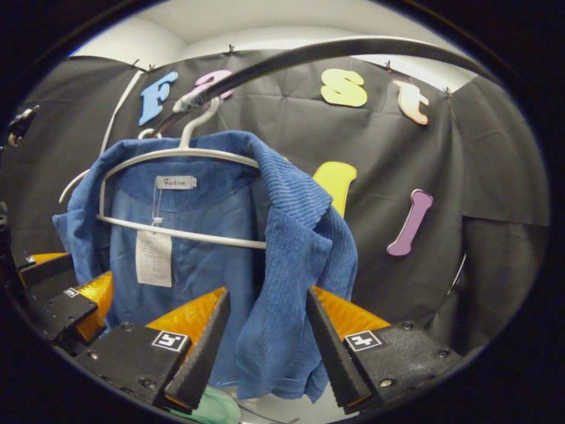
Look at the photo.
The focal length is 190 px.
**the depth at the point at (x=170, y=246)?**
0.19m

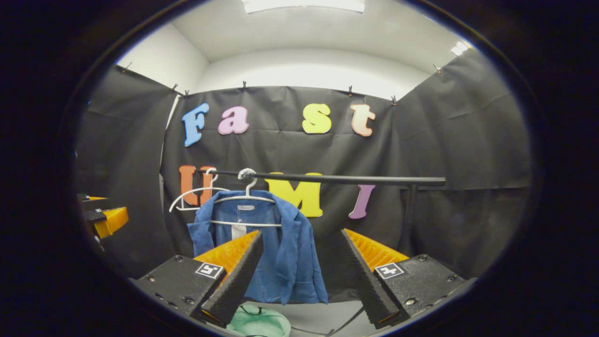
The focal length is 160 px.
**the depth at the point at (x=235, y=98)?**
0.94m

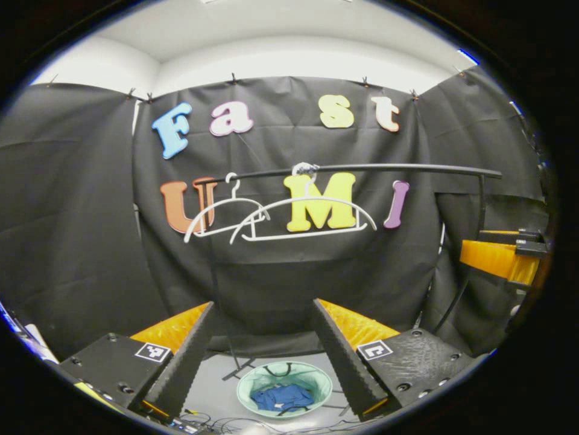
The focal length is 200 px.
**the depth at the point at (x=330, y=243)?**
0.90m

